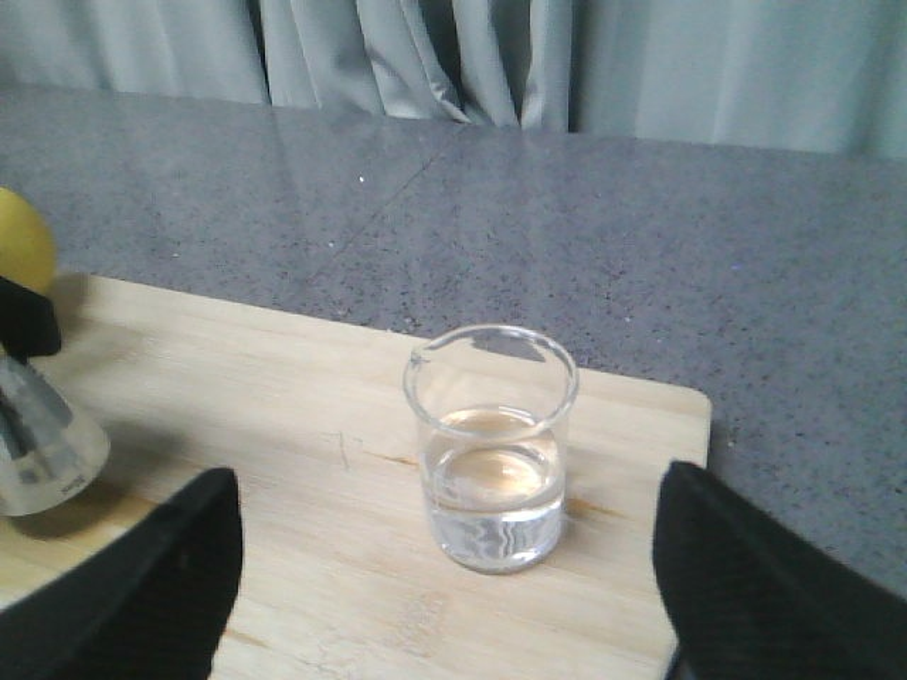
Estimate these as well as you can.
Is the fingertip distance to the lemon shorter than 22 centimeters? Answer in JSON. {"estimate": false}
